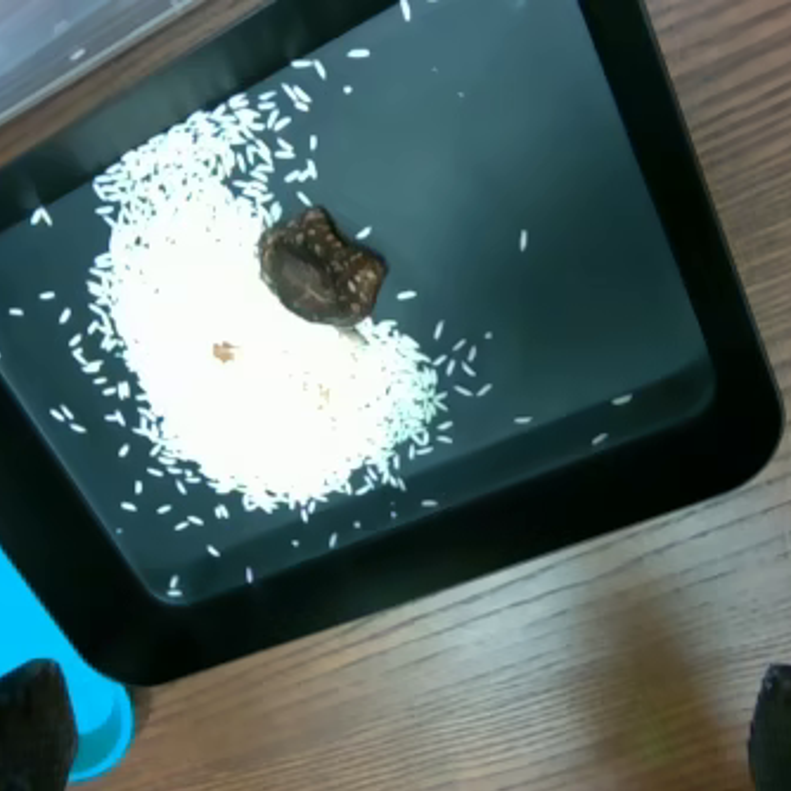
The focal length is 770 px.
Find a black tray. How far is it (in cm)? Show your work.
Position in the image: (505, 131)
Opposite edges: (204, 48), (395, 602)
Span in pixels = √((395 - 204)² + (602 - 48)²) = 586 px
Actual span ≈ 19.3 cm
Depth = focal length × actual span / span in pixels = 770 × 19.3 / 586 = 25.4 cm
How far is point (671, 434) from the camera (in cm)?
27.8
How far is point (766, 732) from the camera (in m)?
0.09
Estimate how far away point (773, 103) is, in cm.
23.6
